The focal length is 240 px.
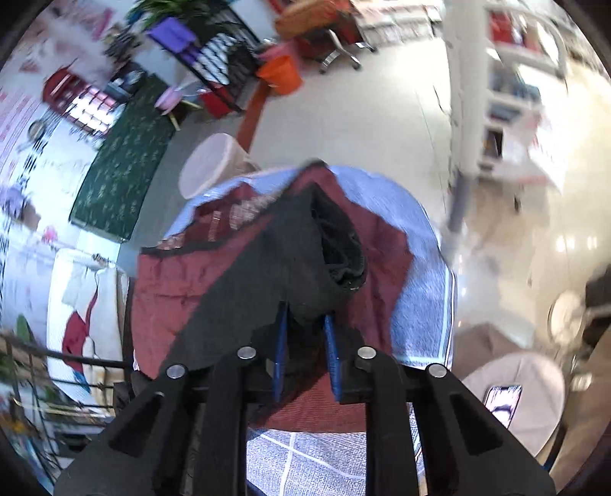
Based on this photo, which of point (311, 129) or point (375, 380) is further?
point (311, 129)

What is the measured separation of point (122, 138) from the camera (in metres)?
1.716

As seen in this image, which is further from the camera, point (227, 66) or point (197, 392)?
point (227, 66)

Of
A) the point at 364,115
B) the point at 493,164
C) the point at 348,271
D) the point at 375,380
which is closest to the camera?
the point at 375,380

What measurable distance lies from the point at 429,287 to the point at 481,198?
0.821 m

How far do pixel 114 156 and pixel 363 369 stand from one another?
2.727 meters

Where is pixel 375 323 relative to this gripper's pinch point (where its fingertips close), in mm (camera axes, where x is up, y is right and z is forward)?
(-29, 59, 57)

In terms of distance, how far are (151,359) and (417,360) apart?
0.404m

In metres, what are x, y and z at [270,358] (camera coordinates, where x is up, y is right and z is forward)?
(-0.041, -0.013, 0.077)

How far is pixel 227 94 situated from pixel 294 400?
1.878 meters

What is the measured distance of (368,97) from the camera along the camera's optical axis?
120.6cm

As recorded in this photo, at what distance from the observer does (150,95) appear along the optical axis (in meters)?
1.897

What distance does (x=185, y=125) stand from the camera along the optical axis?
221.3 cm

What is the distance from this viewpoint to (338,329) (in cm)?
9.7

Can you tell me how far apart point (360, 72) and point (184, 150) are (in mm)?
1705

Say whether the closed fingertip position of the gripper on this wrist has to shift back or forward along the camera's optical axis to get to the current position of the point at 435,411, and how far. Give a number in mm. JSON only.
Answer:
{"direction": "back", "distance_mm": 80}

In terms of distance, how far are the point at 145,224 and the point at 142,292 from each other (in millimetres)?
1857

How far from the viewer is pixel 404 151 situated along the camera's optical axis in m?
0.983

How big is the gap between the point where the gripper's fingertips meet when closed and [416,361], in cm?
15.4

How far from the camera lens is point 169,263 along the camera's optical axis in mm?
352

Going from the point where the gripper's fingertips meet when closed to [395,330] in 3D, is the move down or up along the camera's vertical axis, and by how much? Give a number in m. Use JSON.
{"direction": "down", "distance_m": 0.049}

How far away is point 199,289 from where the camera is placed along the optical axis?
30.8 centimetres

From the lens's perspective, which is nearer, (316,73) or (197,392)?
(197,392)

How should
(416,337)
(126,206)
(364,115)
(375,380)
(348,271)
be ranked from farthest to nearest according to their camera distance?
(126,206) > (364,115) > (416,337) > (348,271) > (375,380)

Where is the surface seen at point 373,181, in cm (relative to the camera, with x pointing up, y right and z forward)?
(8.9, 9.3, 30.0)

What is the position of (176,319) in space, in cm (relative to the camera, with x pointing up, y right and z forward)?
(-11.2, -19.7, 30.9)

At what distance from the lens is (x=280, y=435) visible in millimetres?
245
